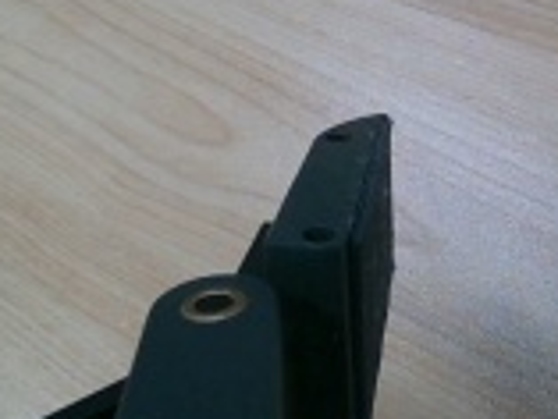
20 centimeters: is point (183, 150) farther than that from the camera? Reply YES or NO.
NO
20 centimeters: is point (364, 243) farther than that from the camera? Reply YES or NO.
NO
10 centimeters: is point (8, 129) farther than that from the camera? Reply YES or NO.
YES
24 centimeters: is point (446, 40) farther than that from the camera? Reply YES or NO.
NO
